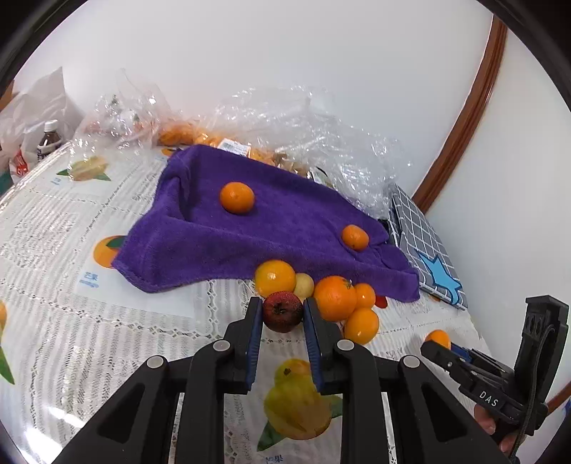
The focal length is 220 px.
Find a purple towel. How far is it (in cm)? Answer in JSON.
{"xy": [286, 228], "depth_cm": 27.8}
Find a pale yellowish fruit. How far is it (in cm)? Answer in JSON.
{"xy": [304, 285], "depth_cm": 19.1}
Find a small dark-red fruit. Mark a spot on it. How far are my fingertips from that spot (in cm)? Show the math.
Where the fingertips would meet: pixel (281, 305), depth ≈ 13.1 cm
Small dark-red fruit: pixel (282, 311), depth ≈ 11.4 cm
Forward = object depth − fingertip depth = 11.4 − 13.1 = -1.7 cm
Right of the fingertips ≈ 0.0 cm
Down from the fingertips ≈ -0.1 cm
Total distance = √(forward² + right² + down²) = √((-1.7)² + 0.0² + (-0.1)²) = 1.7 cm
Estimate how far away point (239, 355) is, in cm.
7.2
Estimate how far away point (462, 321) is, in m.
0.334
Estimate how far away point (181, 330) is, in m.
0.129
